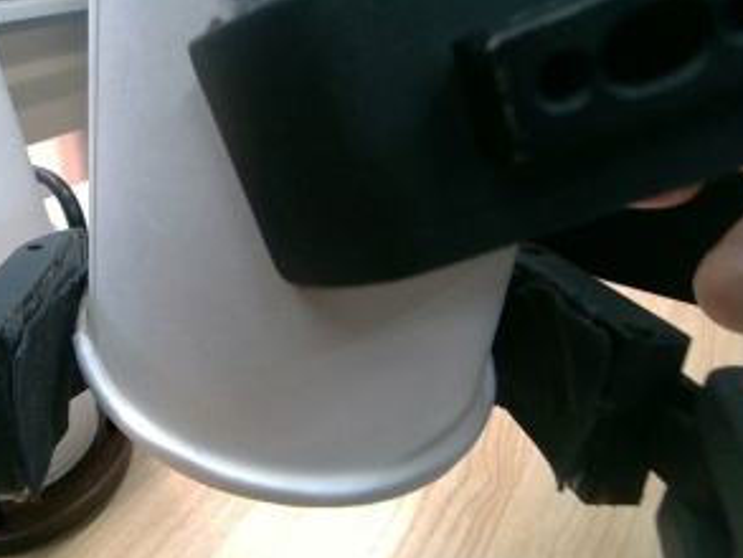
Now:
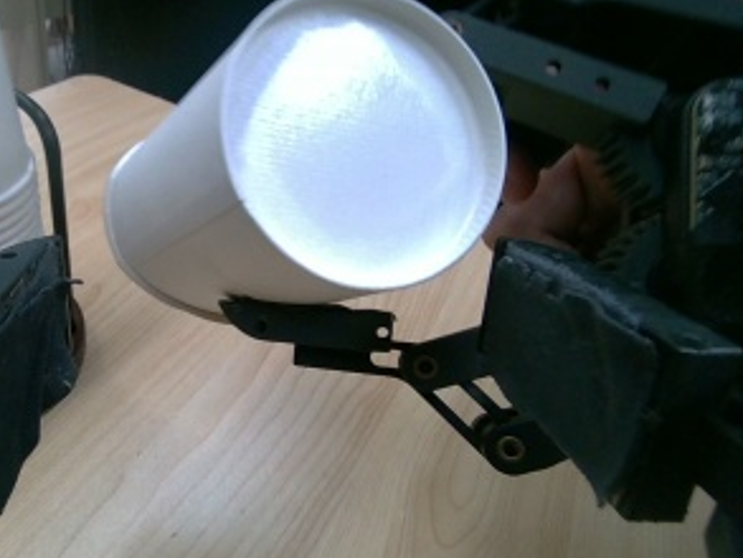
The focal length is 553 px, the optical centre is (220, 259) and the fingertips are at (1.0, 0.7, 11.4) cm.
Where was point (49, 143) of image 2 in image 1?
[73, 217]
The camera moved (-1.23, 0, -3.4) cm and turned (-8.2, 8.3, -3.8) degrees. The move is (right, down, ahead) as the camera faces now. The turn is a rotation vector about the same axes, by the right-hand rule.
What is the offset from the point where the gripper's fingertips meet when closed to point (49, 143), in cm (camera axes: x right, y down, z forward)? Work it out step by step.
Same point in image 1: (73, 217)
Lens distortion: small
Corrected for the turn = (73, 217) rotated by (8.2, -8.3, 3.8) degrees = (-15, 118)
Parallax in x = -15 - 49 = -64 px
Pixels from centre = -15 - 220 = -235 px
Depth = (focal length * move right - pixels from centre * move ahead) / parallax = (553 * (-1.23) - (-235) * (-3.4)) / (-64) = (-680.19 - 799) / (-64) = -1479.19 / (-64) = 23.1 cm
Right of the camera = (x - centre x) * depth / focal length = (49 - 220) * 23.1 / 553 = -7.1 cm
Down from the camera = (y - centre y) * depth / focal length = (143 - 259) * 23.1 / 553 = -4.8 cm
Offset = (right, down, depth) - fingertips = (-7.1, -4.8, 23.1) - (1.0, 0.7, 11.4) = (-8.1, -5.5, 11.7) cm
If I closed now, would that point be between the fingertips? no
